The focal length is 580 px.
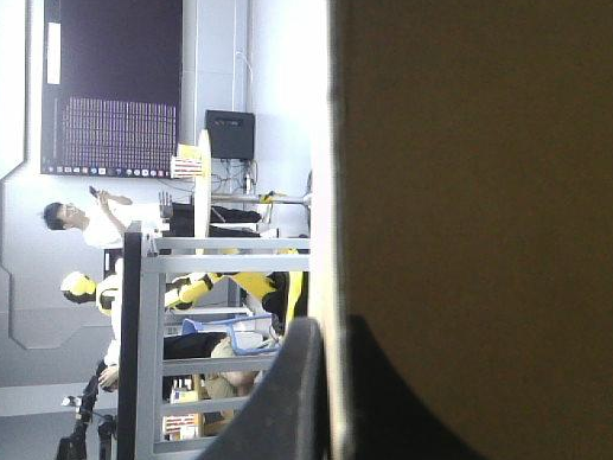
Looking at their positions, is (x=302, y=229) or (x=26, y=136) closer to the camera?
(x=302, y=229)

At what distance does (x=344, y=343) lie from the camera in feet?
0.333

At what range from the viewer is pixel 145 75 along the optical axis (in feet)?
17.051

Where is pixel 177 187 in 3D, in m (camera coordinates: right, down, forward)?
(-1.157, -0.380, 5.283)

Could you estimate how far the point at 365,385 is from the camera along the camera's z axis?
0.291ft

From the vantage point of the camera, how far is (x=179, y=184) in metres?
5.287

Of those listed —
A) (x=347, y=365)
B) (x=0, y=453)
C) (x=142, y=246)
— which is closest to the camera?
(x=347, y=365)

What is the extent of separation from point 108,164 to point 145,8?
4.612ft

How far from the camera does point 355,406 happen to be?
0.084 metres

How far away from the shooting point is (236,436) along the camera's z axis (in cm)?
7.8

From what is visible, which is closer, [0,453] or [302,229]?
[302,229]

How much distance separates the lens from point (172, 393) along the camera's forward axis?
330.1 cm

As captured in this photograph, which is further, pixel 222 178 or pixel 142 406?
pixel 222 178

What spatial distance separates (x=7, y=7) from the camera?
492.3cm

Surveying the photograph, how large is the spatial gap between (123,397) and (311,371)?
165.1cm

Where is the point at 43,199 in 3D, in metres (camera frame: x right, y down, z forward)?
(-2.241, -0.262, 5.096)

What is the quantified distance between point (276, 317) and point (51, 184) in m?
2.673

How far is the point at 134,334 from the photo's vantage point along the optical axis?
63.36 inches

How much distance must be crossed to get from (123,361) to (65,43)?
4254 millimetres

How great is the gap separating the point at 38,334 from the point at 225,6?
330.5cm

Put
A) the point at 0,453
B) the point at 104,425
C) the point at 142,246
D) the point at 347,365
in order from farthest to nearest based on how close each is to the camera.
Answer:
the point at 0,453 → the point at 104,425 → the point at 142,246 → the point at 347,365

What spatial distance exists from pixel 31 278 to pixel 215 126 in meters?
2.027

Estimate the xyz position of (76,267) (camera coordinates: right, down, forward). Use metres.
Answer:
(-1.992, 0.321, 5.194)
